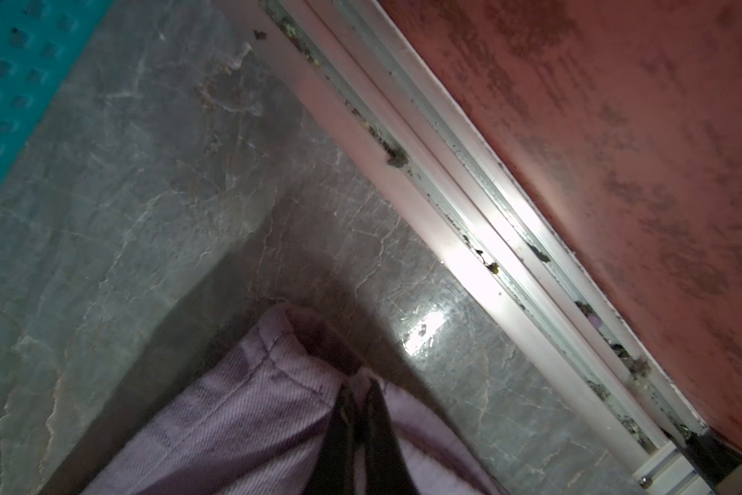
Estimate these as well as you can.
Taking x to grow rightward, would the offset dx = x_centre - x_object for the teal basket at (25, 38) be negative or positive? positive
Where would you grab the cloth at (234, 437), its left or right side, to pull it out toward the nearest side edge of the image? left
If the robot was trying to centre the cloth at (234, 437), did its aim overshoot to the right? yes
